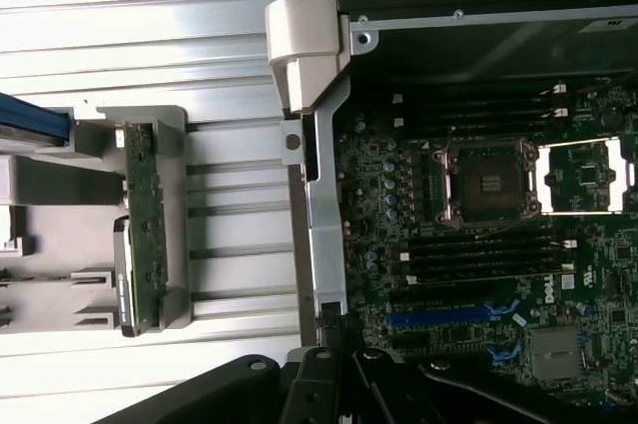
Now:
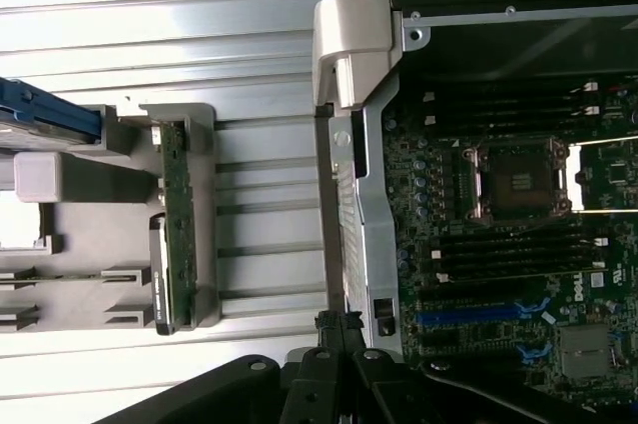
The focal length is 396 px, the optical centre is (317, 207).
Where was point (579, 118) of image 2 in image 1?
[548, 120]
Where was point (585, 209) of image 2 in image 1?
[554, 211]
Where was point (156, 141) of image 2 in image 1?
[120, 144]
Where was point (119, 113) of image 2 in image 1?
[76, 116]
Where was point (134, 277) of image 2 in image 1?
[104, 279]
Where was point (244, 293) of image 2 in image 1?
[216, 295]
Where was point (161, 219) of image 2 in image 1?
[126, 221]
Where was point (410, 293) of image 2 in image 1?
[380, 295]
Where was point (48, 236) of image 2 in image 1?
[19, 238]
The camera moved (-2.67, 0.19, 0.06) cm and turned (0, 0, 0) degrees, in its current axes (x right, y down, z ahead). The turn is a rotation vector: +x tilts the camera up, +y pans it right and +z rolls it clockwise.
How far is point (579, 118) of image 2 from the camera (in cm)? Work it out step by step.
Match in image 1: (548, 120)
Lens distortion: small
With the camera's turn undone = (548, 120) rotated by (0, 0, 0) degrees = (548, 120)
Parallax in x = 548 − 579 = -31 px
Pixels from centre = 548 − 317 = 231 px
Depth = (focal length × move right − pixels from centre × move ahead) ÷ parallax = (396 × (-2.67) − 231 × 0.06) ÷ (-31) = (-1057.32 − 13.86) ÷ (-31) = -1071.18 ÷ (-31) = 34.6 cm
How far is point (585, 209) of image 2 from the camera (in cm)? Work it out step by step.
Match in image 1: (554, 211)
Lens distortion: small
With the camera's turn undone = (554, 211) rotated by (0, 0, 0) degrees = (554, 211)
Parallax in x = 554 − 585 = -31 px
Pixels from centre = 554 − 317 = 237 px
Depth = (focal length × move right − pixels from centre × move ahead) ÷ parallax = (396 × (-2.67) − 237 × 0.06) ÷ (-31) = (-1057.32 − 14.22) ÷ (-31) = -1071.54 ÷ (-31) = 34.6 cm
